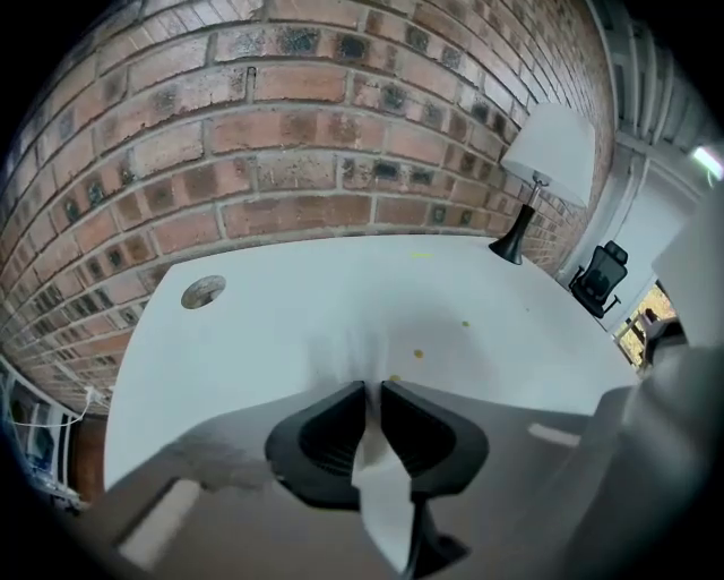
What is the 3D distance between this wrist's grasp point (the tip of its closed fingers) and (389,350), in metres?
0.034

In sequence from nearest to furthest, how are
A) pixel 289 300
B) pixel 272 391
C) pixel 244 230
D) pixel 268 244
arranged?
1. pixel 272 391
2. pixel 289 300
3. pixel 244 230
4. pixel 268 244

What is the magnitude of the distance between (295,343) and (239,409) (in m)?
0.068

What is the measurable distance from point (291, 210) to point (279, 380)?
0.231m

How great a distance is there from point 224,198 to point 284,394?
10.10 inches

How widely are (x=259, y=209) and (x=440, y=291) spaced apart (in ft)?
0.912

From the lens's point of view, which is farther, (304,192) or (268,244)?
(268,244)

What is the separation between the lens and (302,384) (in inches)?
4.37

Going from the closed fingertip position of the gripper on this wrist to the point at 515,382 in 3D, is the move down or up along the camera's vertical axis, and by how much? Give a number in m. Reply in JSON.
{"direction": "down", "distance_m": 0.030}

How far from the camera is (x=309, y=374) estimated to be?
0.117 metres

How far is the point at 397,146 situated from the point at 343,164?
0.308 ft

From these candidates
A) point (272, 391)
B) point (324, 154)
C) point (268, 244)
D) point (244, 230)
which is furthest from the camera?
point (268, 244)

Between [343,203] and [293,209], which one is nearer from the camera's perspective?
[293,209]

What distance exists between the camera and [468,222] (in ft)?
1.277

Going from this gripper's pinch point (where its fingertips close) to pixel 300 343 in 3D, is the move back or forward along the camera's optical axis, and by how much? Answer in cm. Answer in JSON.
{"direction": "forward", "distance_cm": 2.5}

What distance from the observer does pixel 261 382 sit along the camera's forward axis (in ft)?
0.348

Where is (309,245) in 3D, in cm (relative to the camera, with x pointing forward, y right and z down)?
(25.6, -9.2, -8.1)

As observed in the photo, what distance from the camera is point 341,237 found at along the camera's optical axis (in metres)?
0.290

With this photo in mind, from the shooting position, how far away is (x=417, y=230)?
34.8 centimetres

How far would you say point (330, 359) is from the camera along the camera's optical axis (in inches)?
5.06

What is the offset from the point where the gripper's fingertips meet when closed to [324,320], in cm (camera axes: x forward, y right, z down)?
(4.6, -4.9, -3.1)

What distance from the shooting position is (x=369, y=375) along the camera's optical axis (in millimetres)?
131

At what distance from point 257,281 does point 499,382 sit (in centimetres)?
27.5

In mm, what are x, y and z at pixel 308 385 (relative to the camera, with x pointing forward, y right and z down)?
(112, -43, 64)

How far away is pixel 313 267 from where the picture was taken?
213 millimetres

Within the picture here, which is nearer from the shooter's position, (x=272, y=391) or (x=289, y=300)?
(x=272, y=391)

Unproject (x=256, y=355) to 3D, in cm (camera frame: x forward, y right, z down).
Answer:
(12.0, -9.0, 4.8)
